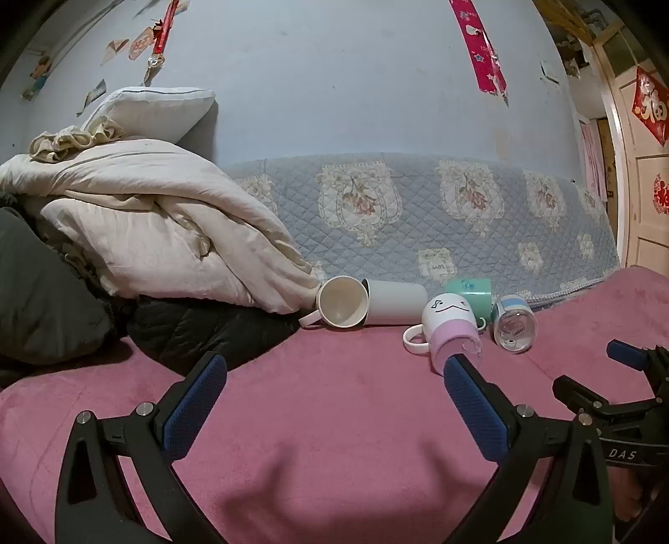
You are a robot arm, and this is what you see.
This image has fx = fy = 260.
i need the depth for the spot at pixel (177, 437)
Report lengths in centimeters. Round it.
6cm
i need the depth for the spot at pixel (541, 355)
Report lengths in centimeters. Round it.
30cm
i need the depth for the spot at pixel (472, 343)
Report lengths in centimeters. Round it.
26cm
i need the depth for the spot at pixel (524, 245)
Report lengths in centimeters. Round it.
54cm
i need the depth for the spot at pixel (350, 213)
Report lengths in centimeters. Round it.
57cm
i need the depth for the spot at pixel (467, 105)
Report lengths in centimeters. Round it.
58cm
